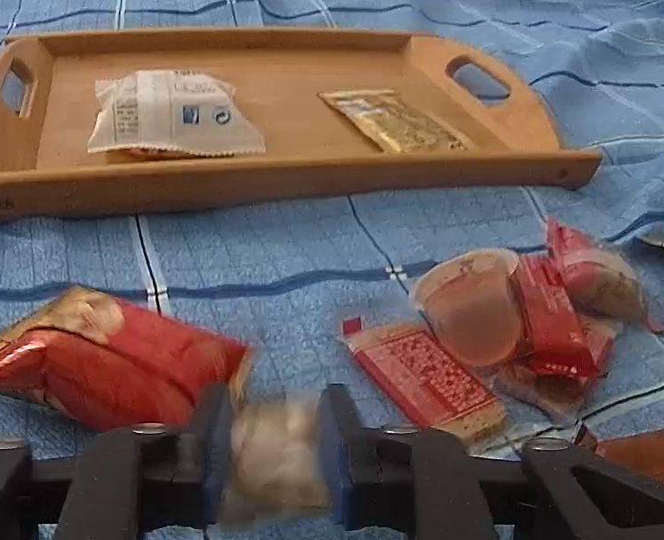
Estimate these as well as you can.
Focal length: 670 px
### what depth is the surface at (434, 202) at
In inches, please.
Roughly 14.1 in from the viewpoint.

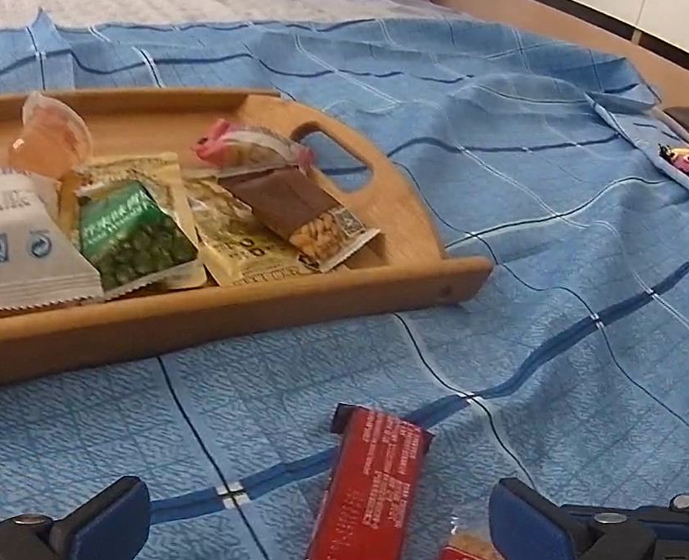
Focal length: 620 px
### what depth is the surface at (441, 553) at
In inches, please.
Roughly 7.1 in from the viewpoint.

